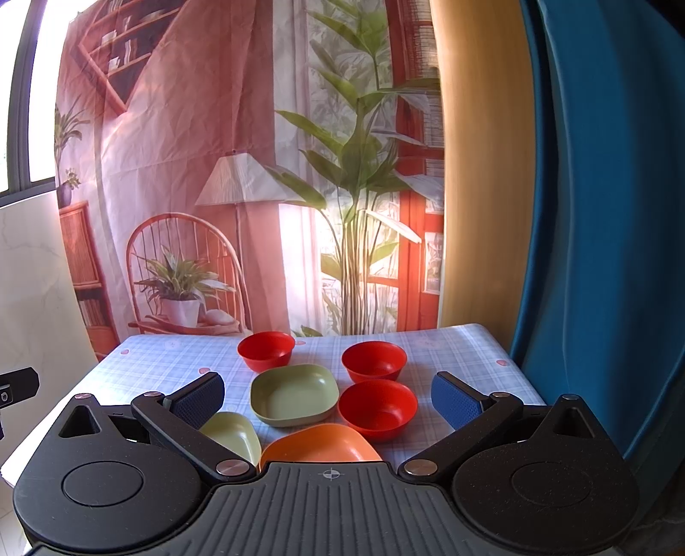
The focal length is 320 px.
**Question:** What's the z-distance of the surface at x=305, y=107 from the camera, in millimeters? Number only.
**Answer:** 658

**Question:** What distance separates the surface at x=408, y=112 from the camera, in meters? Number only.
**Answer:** 0.633

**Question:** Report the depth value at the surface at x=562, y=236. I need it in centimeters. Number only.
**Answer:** 44.7

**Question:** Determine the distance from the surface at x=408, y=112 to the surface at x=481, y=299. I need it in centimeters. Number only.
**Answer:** 54.9

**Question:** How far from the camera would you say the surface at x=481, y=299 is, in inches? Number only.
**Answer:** 33.7

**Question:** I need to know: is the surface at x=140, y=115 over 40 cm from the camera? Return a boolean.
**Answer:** true

